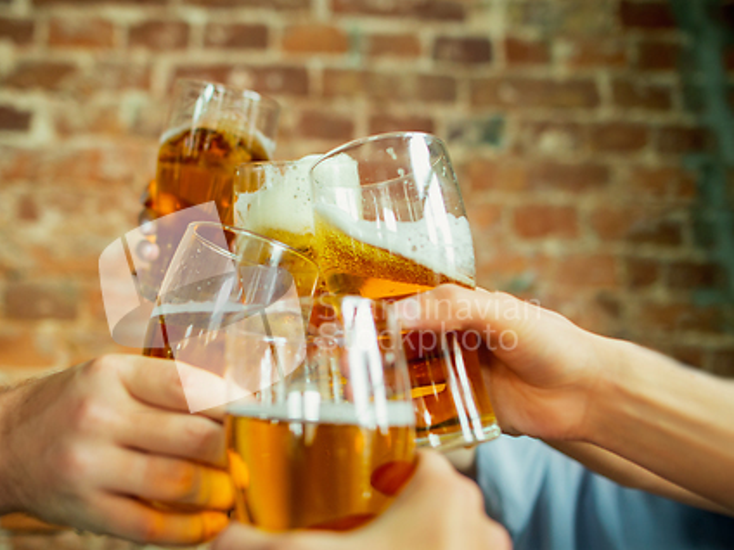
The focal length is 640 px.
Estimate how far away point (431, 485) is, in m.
0.190
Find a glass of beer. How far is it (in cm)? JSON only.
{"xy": [407, 258], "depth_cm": 28.2}
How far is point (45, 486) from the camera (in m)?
0.276
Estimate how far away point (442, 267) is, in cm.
28.6
